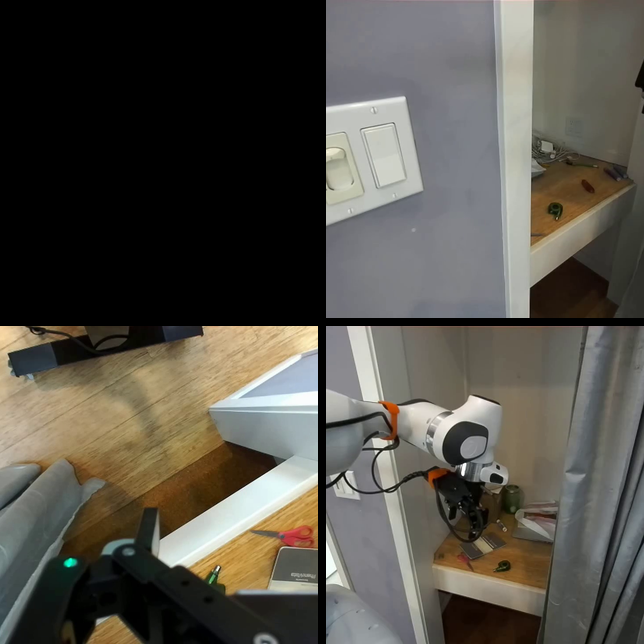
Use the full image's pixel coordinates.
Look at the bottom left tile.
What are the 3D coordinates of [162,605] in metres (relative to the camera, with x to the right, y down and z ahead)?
(0.001, 0.034, 0.091)

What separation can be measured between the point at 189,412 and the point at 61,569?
120.1 cm

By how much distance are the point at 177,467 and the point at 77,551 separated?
53.5 cm

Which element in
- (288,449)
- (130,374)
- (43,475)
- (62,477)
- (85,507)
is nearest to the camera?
(288,449)

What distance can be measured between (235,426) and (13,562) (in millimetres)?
711

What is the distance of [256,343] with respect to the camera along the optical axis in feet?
3.966

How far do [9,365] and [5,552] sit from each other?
76.5 cm

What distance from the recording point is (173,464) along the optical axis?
130.6cm

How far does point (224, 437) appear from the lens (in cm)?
123.7

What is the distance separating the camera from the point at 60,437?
1236 millimetres

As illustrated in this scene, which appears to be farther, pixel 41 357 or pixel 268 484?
pixel 41 357

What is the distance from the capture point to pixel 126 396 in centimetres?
121.9

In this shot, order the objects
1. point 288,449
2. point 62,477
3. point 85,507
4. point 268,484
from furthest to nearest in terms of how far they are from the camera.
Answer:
point 85,507 > point 62,477 > point 288,449 > point 268,484

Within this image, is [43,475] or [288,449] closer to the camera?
[288,449]

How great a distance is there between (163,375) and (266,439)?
556 millimetres

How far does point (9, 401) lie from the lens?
1.185 meters

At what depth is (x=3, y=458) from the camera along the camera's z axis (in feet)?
4.058

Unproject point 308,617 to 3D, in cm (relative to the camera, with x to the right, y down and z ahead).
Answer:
(4.0, 3.6, 8.4)

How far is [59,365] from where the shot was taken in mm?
1073

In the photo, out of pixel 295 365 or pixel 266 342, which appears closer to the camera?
pixel 295 365

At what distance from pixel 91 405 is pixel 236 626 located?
1218 millimetres

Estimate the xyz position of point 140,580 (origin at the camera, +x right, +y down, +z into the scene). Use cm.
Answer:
(-0.6, 2.9, 10.0)

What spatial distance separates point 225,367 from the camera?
1221 mm
